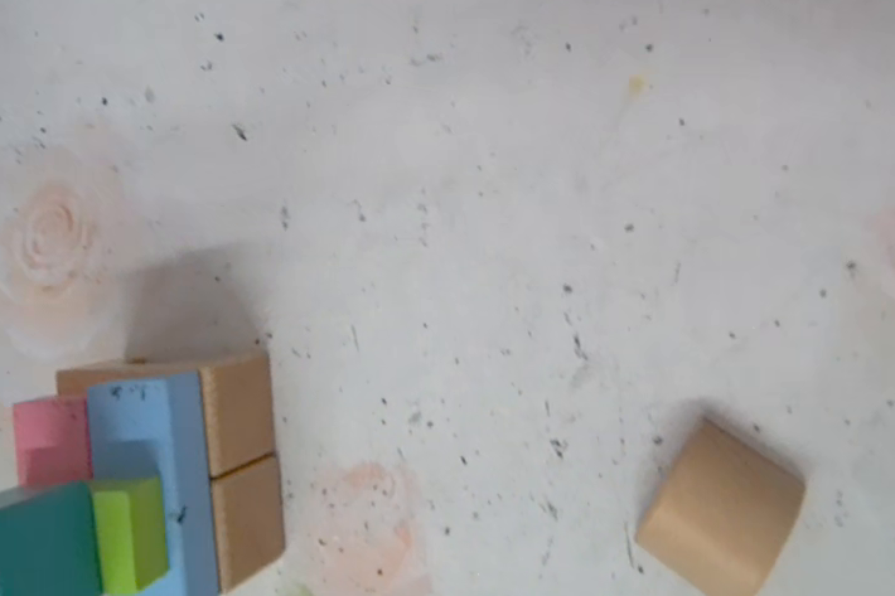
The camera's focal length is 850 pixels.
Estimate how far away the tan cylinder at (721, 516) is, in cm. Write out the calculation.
Physical size ~ 3.4 cm
Opposite edges: (684, 577), (762, 453)
Apparent size = sqrt((762 - 684)**2 + (577 - 453)**2) = 146 px
Distance = focal length * physical size / apparent size = 850 * 3.4 / 146 = 19.8 cm
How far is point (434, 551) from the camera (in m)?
0.246
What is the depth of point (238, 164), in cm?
27.4
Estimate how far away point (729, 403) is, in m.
0.216
